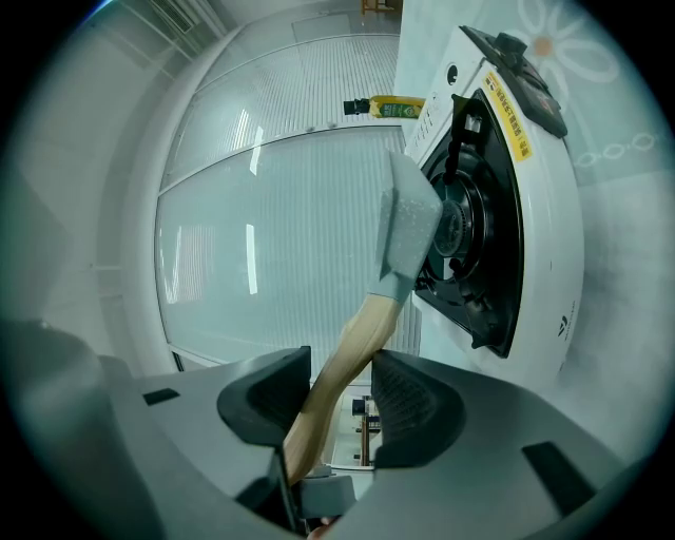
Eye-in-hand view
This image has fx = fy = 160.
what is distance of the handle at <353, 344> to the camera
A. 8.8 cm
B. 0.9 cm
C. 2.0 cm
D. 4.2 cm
A. 8.8 cm
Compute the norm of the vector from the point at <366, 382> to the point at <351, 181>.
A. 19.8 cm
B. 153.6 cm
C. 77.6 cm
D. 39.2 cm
C. 77.6 cm
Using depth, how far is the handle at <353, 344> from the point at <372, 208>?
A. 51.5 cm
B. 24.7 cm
A. 51.5 cm
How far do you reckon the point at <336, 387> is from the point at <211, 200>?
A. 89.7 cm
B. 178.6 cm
A. 89.7 cm
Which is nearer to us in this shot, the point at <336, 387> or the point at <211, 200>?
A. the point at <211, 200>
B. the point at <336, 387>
B. the point at <336, 387>
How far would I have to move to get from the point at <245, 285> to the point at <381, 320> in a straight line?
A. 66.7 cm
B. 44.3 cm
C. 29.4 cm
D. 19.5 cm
A. 66.7 cm
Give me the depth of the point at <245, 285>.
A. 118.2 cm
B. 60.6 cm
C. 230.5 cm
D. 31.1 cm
B. 60.6 cm
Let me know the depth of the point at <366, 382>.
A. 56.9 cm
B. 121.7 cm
A. 56.9 cm
